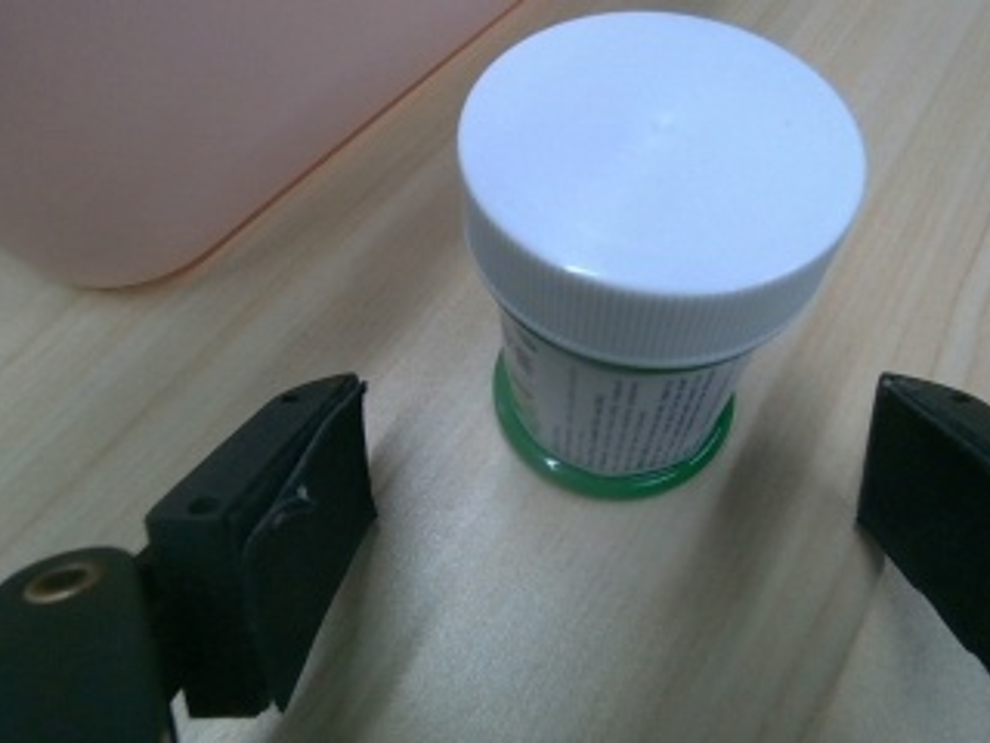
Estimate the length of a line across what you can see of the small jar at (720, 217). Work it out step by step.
True size ~ 3.7 cm
Endpoints: (485, 280), (865, 180)
Apparent size = sqrt((865 - 485)**2 + (280 - 180)**2) = 393 px
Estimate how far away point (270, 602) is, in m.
0.064
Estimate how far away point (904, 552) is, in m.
0.082
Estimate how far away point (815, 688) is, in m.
0.092
